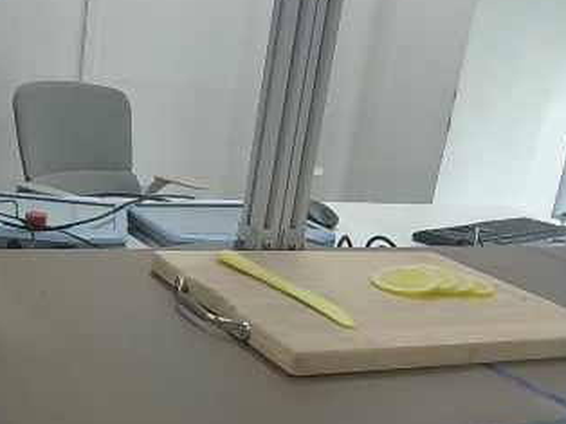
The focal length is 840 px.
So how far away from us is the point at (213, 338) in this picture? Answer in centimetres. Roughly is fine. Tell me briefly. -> Approximately 60 cm.
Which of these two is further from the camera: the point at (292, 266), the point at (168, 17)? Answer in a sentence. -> The point at (168, 17) lies farther out.
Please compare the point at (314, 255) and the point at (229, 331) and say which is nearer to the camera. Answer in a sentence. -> That's the point at (229, 331).
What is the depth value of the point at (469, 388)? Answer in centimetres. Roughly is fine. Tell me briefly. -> Estimated at 59 cm.
